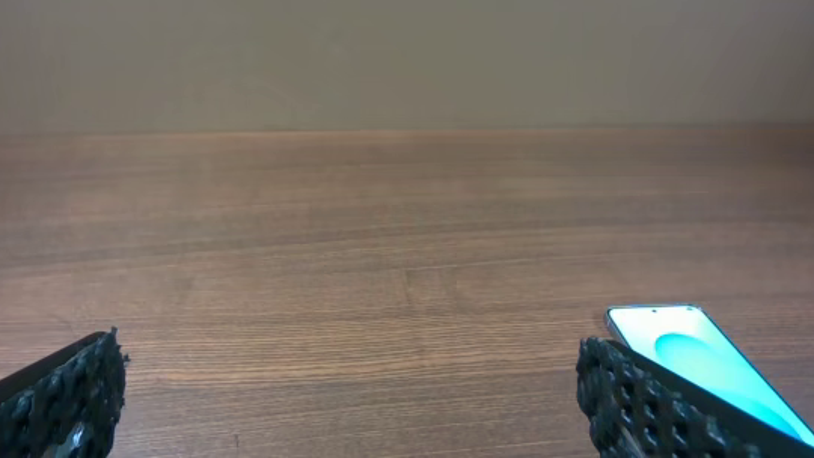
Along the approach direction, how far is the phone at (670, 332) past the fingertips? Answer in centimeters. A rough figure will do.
18 centimeters in the pointing direction.

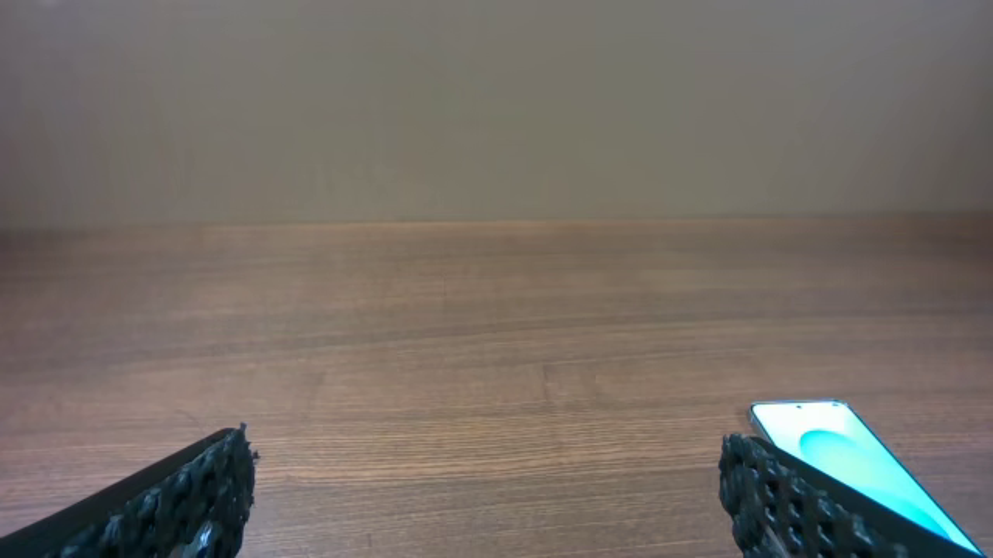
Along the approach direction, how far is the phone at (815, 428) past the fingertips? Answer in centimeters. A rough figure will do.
18 centimeters in the pointing direction.

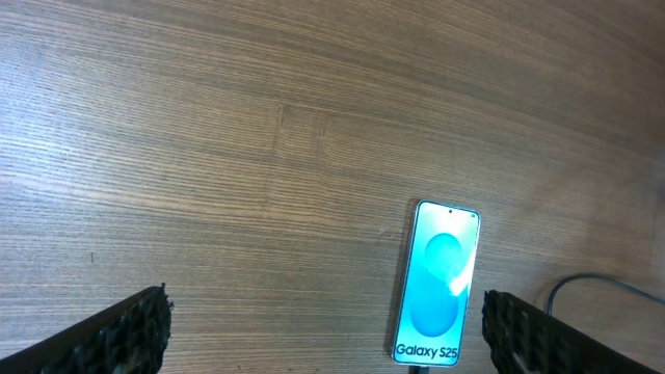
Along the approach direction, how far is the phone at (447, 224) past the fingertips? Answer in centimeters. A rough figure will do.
19 centimeters in the pointing direction.

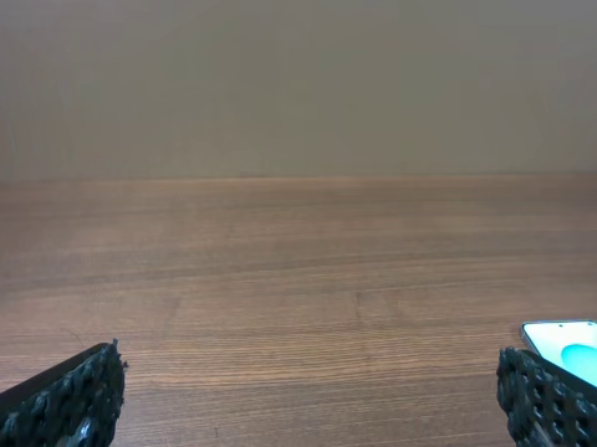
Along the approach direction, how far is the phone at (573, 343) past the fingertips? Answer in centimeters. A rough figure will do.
18 centimeters in the pointing direction.

